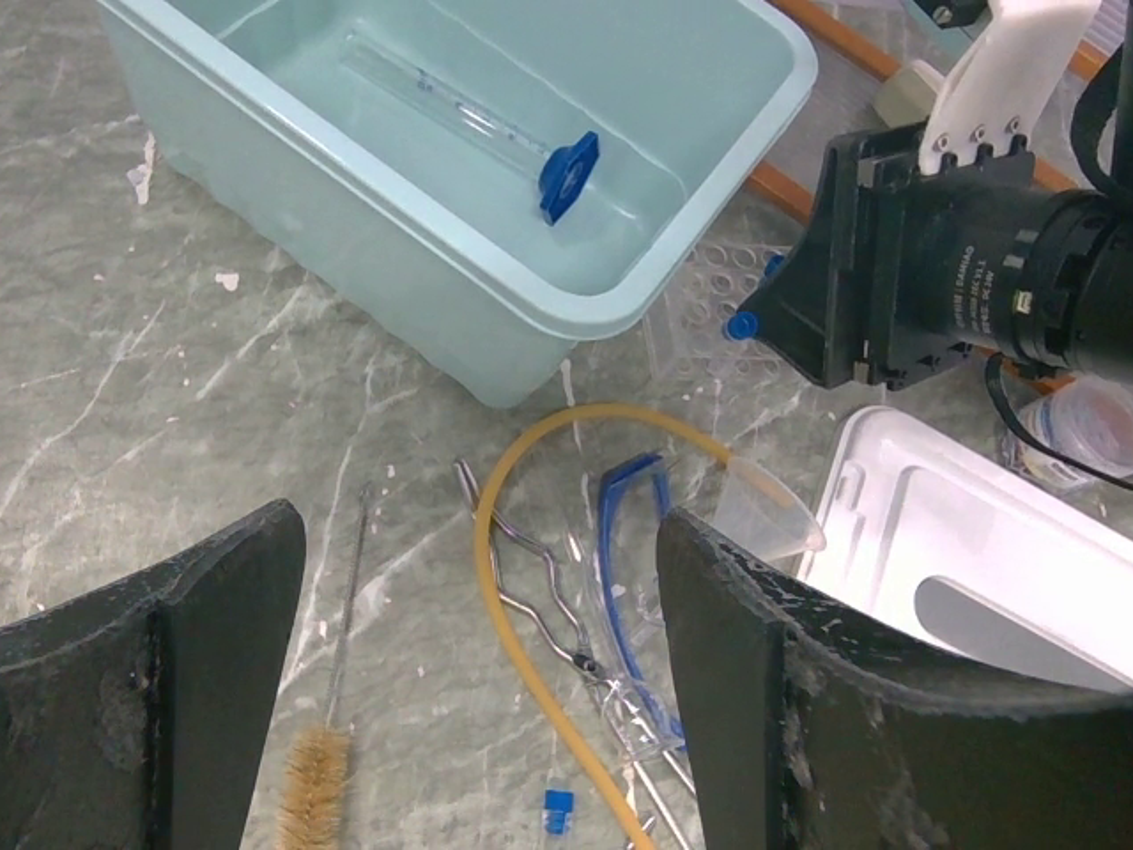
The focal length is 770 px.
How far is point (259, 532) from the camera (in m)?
0.124
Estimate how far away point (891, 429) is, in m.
0.442
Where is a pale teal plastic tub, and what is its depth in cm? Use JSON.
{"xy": [399, 213], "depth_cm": 27.1}
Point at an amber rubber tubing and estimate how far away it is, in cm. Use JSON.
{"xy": [592, 411], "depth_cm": 41.4}
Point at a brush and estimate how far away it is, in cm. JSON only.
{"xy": [310, 810], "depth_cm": 30.7}
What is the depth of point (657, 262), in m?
0.283
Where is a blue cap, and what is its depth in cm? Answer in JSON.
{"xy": [570, 160], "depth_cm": 42.5}
